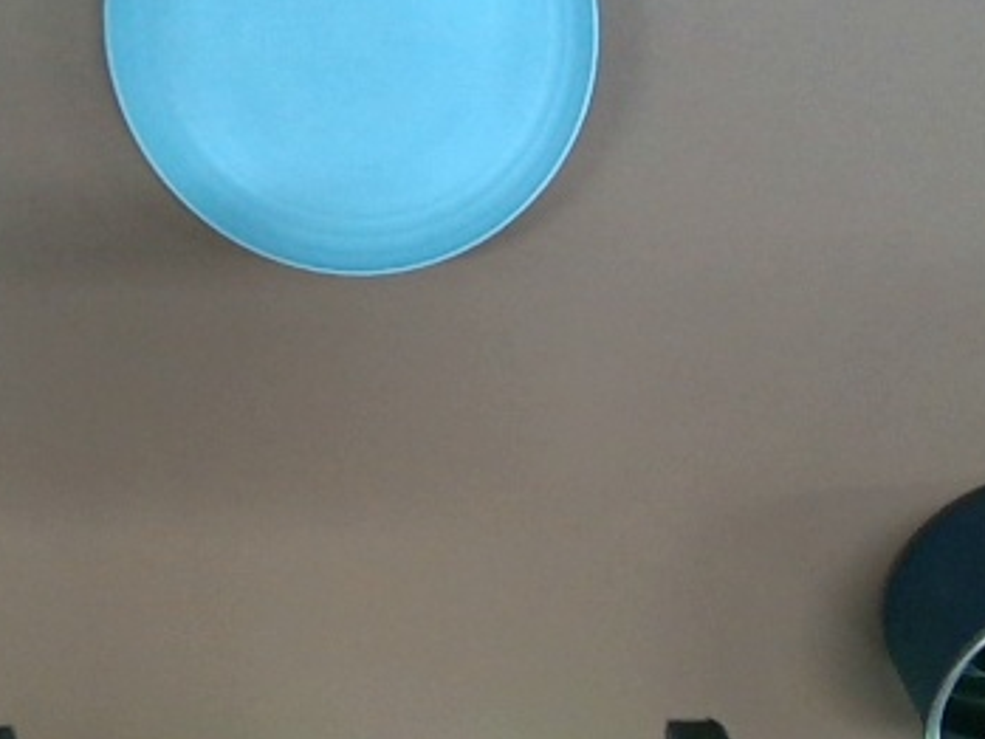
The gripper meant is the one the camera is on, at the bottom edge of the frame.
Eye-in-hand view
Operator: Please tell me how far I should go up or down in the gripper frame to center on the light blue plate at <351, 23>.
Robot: Up by 15.7 cm
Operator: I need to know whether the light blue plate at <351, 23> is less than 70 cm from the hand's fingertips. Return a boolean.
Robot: True
